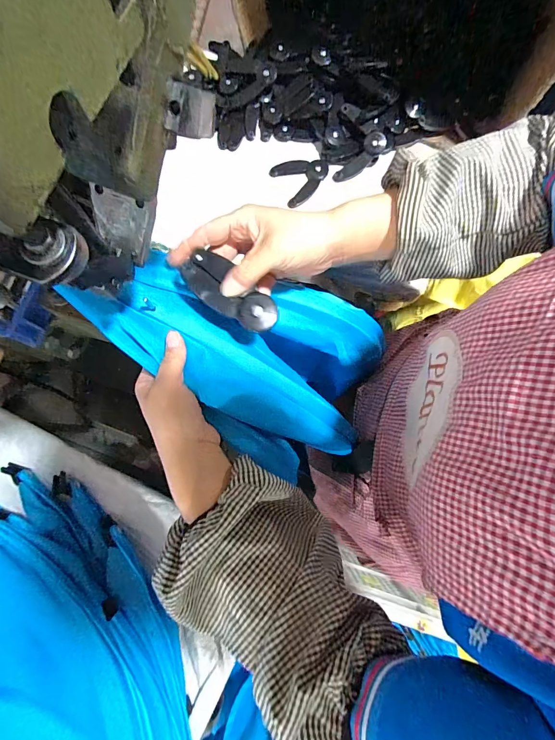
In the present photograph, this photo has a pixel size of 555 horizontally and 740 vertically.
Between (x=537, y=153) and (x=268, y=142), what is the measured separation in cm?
41.9

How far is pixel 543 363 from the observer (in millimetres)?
186

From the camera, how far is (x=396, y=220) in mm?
288

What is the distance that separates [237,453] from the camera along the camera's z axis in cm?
32.3

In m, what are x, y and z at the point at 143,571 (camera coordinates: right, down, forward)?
(-0.167, 0.251, 0.432)

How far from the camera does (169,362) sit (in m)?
0.293

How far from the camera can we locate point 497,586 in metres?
0.173

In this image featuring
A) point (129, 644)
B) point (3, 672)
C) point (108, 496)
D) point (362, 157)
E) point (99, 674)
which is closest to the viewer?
point (3, 672)

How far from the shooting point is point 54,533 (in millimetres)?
431

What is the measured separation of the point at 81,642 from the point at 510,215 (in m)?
0.585

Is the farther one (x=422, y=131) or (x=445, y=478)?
(x=422, y=131)

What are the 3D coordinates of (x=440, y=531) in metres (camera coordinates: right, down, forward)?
(0.100, 0.099, 0.212)

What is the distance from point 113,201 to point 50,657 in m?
0.429

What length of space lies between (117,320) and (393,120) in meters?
0.534

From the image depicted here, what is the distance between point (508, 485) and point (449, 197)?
229mm

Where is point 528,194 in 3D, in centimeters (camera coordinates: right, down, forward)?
(20.9, -14.6, 28.8)

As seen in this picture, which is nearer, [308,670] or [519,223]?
[308,670]

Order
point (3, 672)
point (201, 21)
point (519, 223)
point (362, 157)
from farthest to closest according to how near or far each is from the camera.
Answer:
1. point (201, 21)
2. point (362, 157)
3. point (3, 672)
4. point (519, 223)

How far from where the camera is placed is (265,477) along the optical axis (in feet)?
0.876

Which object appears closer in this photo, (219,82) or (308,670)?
(308,670)

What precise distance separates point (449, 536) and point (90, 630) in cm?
39.8

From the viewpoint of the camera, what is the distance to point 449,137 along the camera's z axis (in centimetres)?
57.0

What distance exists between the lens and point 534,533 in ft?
0.522
